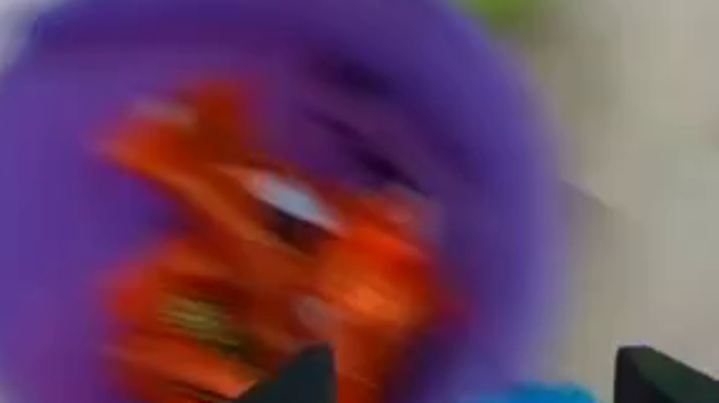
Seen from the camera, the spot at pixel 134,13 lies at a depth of 22.5 cm.
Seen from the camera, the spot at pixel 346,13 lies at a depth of 23.3 cm.
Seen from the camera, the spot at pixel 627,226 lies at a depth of 31.6 cm.
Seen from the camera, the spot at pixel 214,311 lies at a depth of 25.5 cm.
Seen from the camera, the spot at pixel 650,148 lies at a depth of 32.9 cm.
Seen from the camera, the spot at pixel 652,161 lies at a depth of 32.7 cm.
